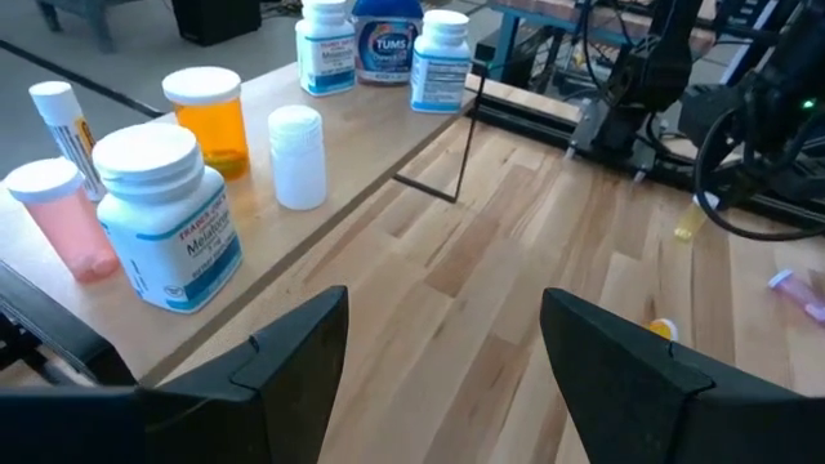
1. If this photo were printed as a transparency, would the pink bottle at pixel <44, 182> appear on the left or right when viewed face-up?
left
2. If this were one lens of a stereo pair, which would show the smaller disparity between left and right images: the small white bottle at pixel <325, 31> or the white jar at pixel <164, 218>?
the small white bottle
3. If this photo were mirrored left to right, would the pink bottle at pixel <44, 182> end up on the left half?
no
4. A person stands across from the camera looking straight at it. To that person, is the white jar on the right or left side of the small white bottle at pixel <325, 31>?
right
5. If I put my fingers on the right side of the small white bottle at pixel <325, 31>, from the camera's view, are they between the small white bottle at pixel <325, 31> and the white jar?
no
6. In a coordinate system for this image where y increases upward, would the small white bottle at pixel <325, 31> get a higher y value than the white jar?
yes
